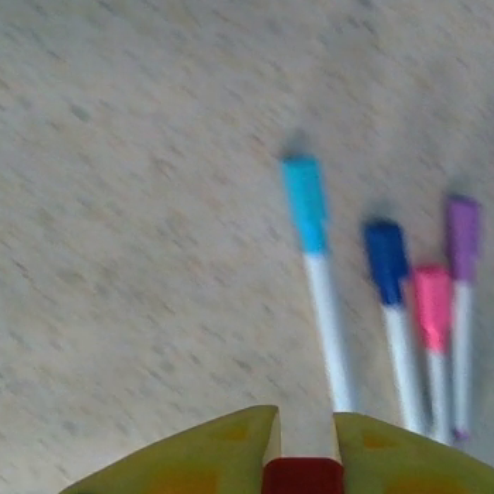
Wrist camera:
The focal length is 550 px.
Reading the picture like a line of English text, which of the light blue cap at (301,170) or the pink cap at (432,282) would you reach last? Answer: The pink cap
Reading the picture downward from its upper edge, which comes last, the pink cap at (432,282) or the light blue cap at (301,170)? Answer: The pink cap
